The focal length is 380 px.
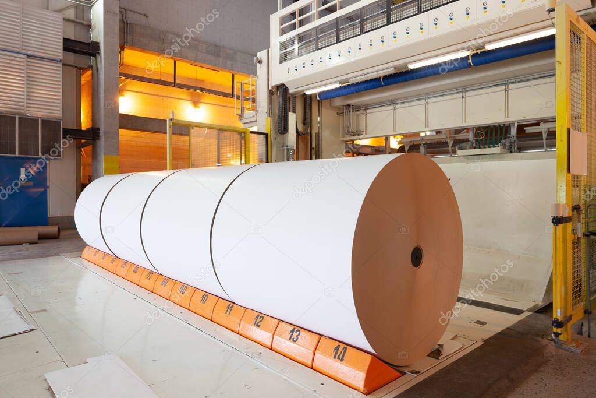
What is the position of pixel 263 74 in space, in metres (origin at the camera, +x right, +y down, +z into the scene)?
(-0.61, -2.22, 6.87)

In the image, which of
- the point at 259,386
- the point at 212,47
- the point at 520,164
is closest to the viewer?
the point at 259,386

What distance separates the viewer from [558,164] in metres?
2.77

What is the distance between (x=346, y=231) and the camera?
192cm

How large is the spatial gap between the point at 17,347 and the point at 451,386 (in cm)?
272

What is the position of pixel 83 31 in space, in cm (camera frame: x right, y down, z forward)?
(-577, -449, 1033)

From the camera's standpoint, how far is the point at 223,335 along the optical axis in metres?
2.77

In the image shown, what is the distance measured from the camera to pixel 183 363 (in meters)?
2.32

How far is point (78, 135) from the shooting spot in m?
9.56

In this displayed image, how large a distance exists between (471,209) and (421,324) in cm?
319

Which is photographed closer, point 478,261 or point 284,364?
point 284,364

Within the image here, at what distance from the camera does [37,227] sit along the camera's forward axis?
8.04 m

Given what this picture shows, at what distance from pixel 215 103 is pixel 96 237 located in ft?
39.6

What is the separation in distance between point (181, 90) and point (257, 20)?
13.1 feet

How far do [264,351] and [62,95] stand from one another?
10.3 metres

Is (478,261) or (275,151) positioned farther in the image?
(275,151)

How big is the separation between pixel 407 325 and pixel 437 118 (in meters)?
4.41

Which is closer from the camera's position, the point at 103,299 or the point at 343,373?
the point at 343,373

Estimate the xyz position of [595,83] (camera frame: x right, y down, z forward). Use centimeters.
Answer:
(247, -96, 320)

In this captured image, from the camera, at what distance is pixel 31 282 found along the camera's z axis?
4.27 m

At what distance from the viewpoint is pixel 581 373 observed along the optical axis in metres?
2.25

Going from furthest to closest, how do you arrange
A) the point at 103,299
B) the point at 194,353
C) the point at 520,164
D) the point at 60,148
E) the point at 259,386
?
the point at 60,148 > the point at 520,164 > the point at 103,299 > the point at 194,353 > the point at 259,386

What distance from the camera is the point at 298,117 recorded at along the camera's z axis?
6848 millimetres
